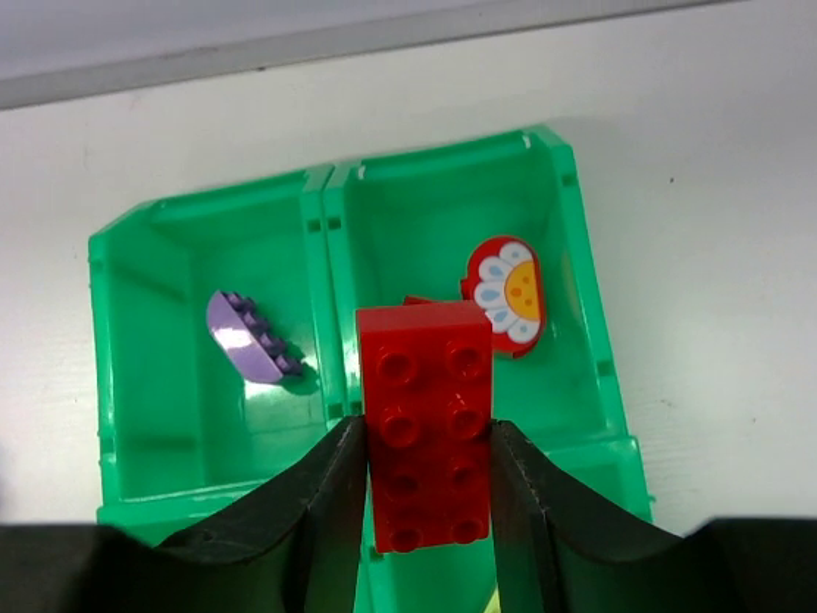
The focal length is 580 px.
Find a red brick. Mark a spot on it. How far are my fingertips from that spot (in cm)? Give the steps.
Where the fingertips would meet: pixel (427, 431), depth ≈ 14.9 cm
Red brick: pixel (420, 382), depth ≈ 13.7 cm
Ahead = object depth - fingertip depth = 13.7 - 14.9 = -1.2 cm
Right of the fingertips ≈ -0.1 cm
Down from the fingertips ≈ -1.3 cm
Distance = √(ahead² + right² + down²) = √((-1.2)² + (-0.1)² + (-1.3)²) = 1.8 cm
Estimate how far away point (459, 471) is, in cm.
14.6
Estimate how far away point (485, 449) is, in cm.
14.4
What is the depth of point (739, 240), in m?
0.330
